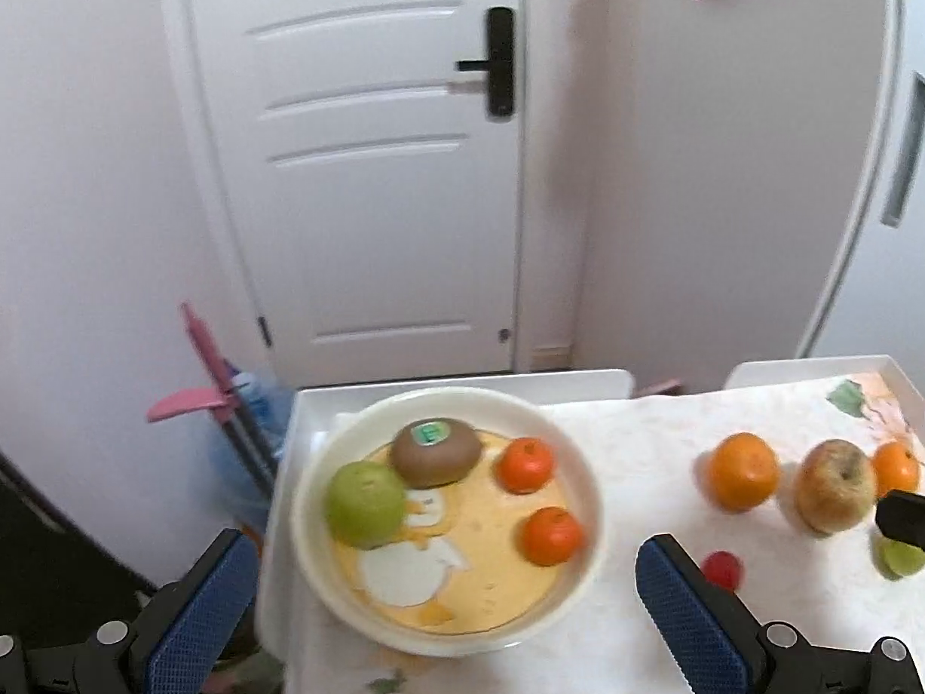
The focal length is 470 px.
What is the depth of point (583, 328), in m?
1.325
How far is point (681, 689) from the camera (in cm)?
21.3
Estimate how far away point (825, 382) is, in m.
0.379
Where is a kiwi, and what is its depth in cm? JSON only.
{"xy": [433, 451], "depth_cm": 30.1}
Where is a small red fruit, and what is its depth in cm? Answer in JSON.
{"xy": [722, 567], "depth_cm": 24.4}
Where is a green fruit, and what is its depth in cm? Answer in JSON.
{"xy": [366, 495], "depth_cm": 26.4}
